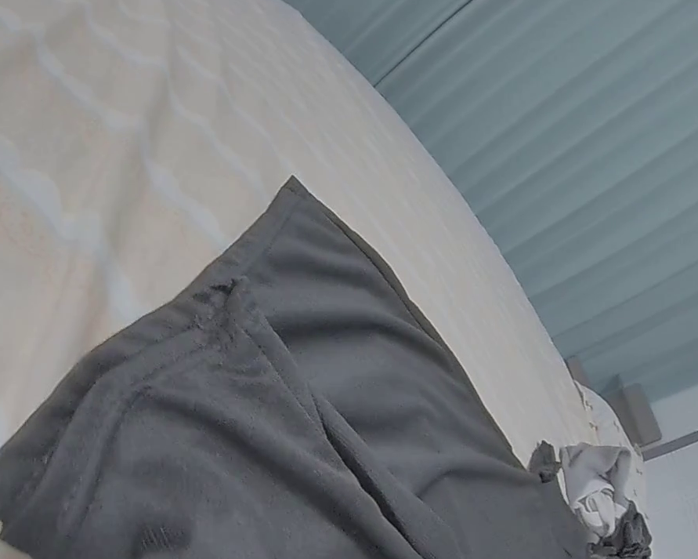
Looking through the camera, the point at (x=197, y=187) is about 8.8 inches away.
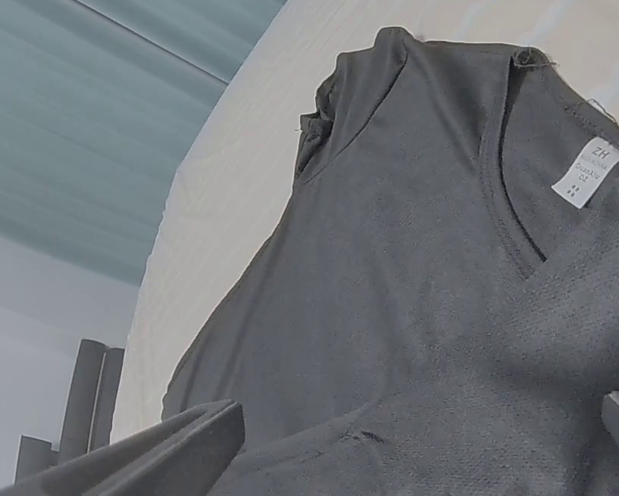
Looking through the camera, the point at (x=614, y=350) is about 3.8 inches away.
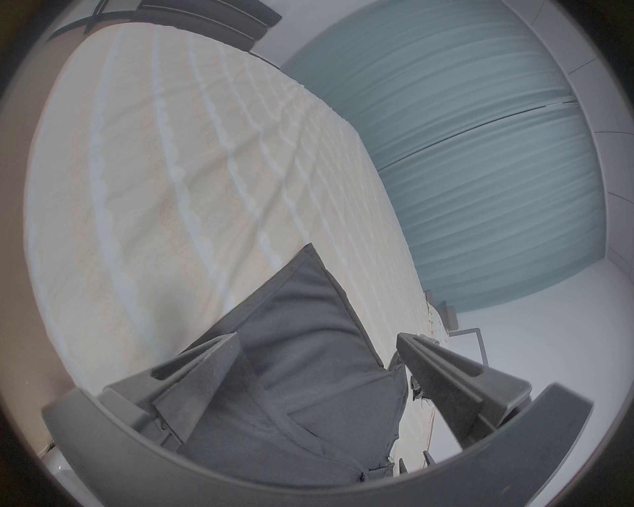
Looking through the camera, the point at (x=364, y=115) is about 47.8 inches away.
